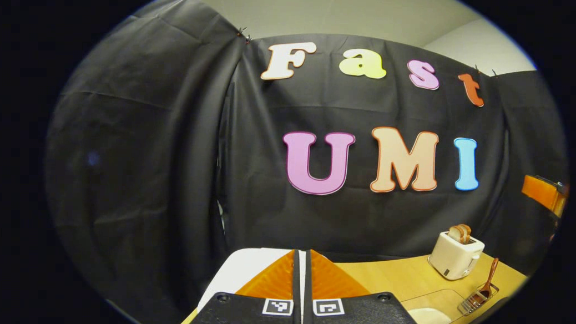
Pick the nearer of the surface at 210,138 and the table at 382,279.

table at 382,279

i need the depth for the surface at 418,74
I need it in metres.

0.60

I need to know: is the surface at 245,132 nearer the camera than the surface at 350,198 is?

Nope.

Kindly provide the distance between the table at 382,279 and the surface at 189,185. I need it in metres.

0.79

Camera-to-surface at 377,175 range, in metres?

0.63

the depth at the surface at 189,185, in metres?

0.62

